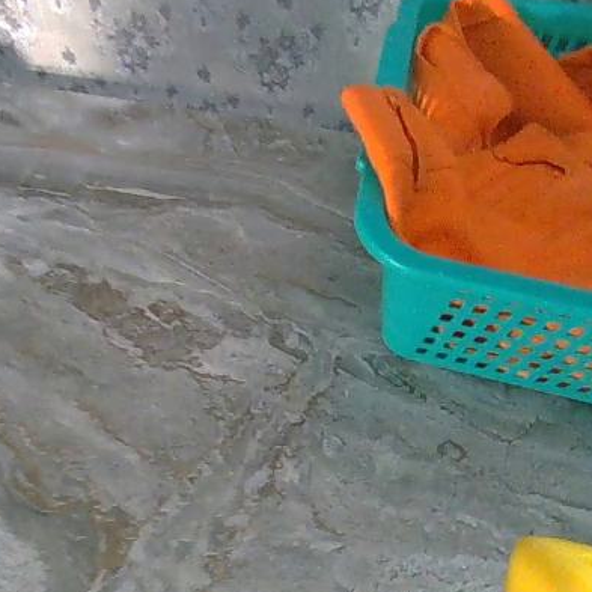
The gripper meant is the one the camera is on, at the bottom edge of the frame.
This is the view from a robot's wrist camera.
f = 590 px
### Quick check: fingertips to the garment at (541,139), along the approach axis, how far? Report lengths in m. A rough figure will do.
0.30 metres

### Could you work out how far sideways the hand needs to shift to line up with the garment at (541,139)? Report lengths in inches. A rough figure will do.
8 inches right

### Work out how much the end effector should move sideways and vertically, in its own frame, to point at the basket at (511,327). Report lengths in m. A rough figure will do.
0.14 metres right, 0.03 metres down

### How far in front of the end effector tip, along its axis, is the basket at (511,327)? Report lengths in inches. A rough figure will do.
7 inches

